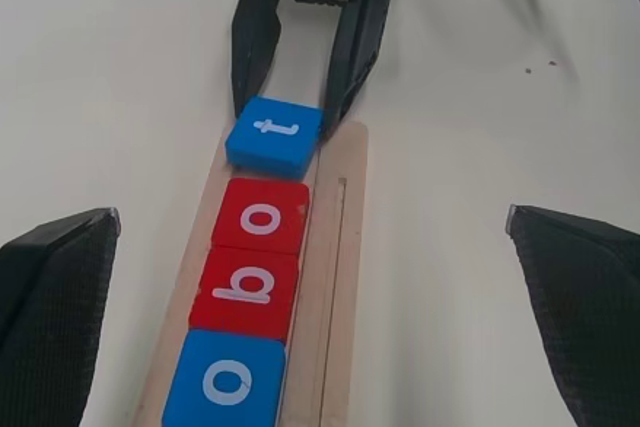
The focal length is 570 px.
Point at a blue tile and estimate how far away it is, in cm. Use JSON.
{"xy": [225, 394], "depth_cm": 16.7}
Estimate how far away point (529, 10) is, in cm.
28.8
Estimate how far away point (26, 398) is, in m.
0.07
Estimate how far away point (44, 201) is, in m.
0.24
